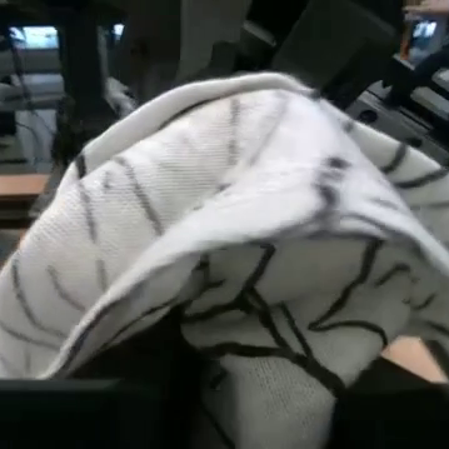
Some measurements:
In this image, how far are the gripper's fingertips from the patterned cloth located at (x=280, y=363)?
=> 4.3 cm.
